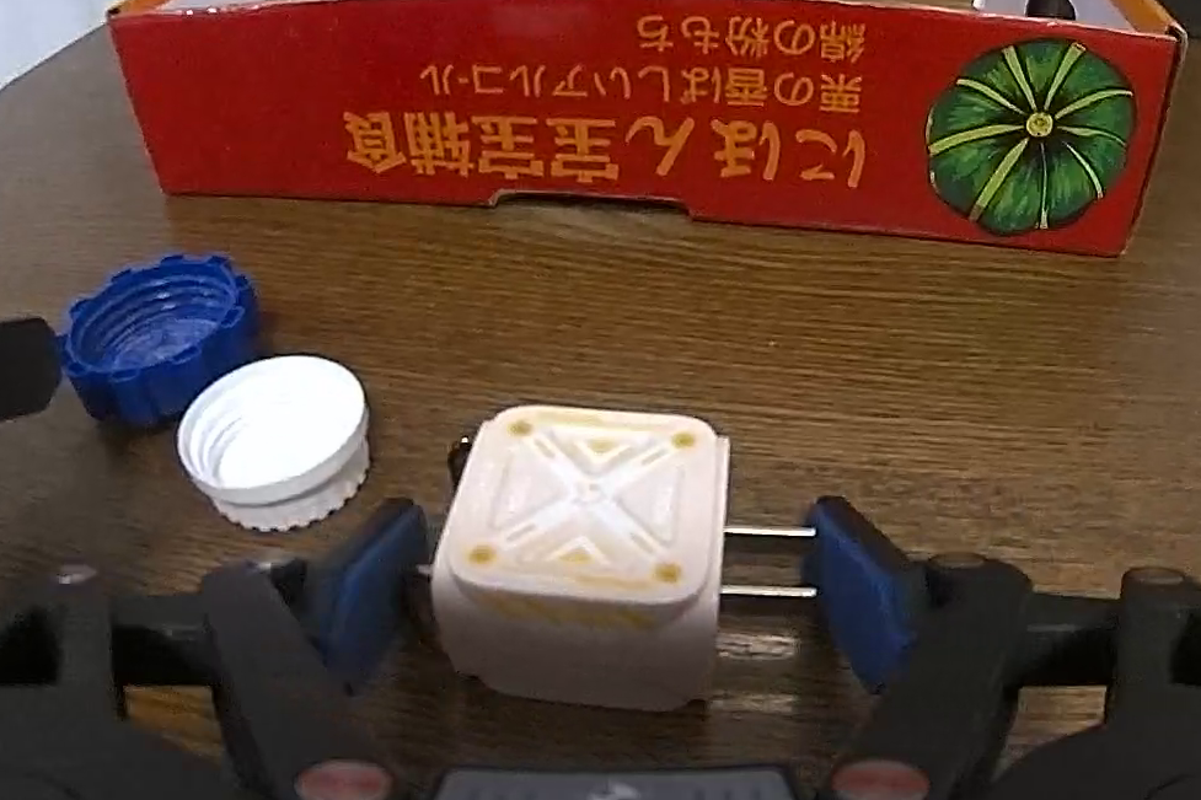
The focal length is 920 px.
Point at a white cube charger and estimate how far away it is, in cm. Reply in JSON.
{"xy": [577, 570], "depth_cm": 12.7}
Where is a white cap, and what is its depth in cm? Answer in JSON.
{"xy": [277, 443], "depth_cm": 17.4}
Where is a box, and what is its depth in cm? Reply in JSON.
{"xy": [897, 92], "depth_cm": 22.7}
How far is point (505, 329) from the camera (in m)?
0.231
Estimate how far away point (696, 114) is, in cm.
24.4
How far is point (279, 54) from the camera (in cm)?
25.6
